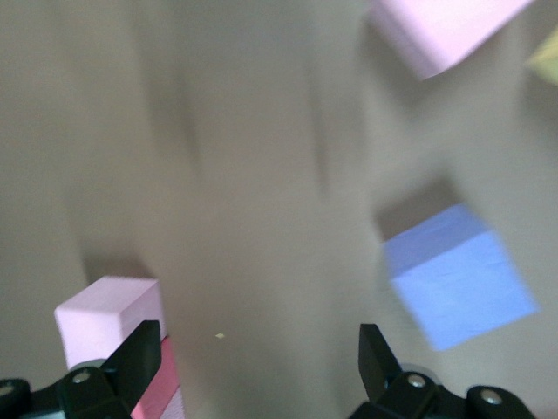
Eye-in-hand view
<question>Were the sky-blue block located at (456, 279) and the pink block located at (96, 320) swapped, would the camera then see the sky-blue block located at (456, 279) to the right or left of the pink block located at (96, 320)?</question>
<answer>Left.</answer>
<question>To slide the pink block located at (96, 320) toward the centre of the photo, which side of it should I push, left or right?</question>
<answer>Left.</answer>
